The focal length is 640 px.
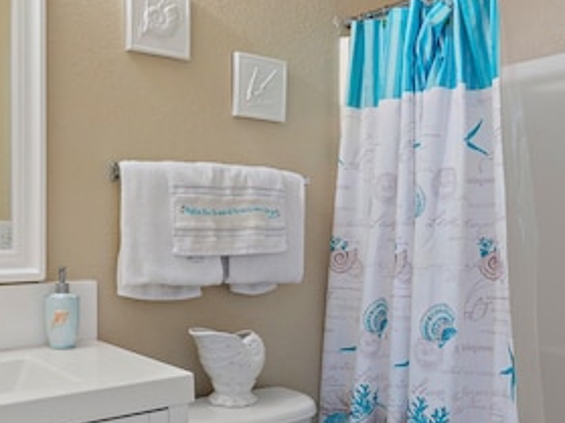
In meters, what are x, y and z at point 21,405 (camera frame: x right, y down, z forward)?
(-0.42, 0.31, 1.00)

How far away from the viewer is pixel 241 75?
6.08 ft

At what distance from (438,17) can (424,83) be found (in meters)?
0.17

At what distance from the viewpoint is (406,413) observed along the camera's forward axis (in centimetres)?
176

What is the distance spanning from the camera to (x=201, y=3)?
1778 mm

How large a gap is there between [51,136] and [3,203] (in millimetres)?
194

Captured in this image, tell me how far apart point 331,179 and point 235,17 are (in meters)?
0.59

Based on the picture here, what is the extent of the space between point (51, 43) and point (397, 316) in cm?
113

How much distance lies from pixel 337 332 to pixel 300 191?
46 cm

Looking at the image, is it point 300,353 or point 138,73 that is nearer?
point 138,73

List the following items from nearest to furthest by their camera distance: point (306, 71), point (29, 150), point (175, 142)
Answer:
point (29, 150) → point (175, 142) → point (306, 71)

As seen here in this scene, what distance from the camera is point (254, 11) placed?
1.90 meters

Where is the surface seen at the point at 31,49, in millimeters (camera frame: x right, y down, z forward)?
(-579, -372, 1456)

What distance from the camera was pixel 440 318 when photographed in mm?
1663

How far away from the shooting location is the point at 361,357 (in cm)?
187

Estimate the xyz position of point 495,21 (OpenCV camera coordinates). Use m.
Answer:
(0.54, -0.49, 1.69)

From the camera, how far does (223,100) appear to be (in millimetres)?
1827

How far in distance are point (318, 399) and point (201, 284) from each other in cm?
63

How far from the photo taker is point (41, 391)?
1.05m

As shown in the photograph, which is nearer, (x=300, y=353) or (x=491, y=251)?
(x=491, y=251)

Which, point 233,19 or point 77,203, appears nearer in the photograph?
point 77,203

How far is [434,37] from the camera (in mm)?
1757

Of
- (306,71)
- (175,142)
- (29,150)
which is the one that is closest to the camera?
(29,150)
